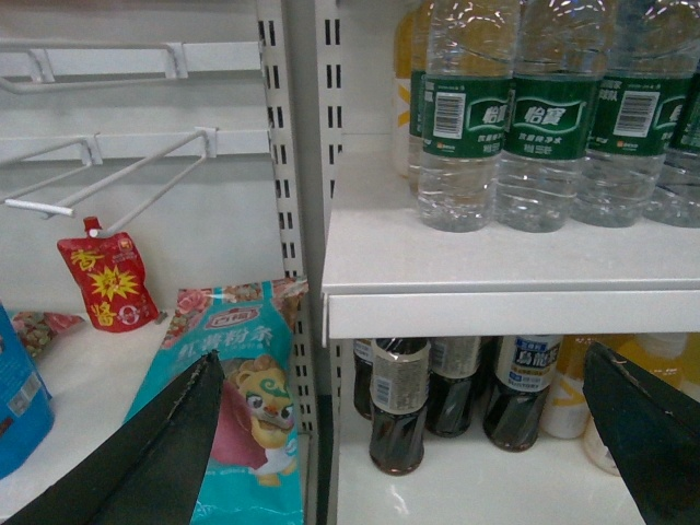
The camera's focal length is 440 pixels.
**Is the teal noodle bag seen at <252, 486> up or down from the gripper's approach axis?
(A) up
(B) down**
(B) down

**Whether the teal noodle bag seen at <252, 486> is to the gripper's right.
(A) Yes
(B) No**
(B) No

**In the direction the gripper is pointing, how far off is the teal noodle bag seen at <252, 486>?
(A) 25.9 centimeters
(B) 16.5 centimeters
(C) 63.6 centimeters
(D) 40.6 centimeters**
(B) 16.5 centimeters

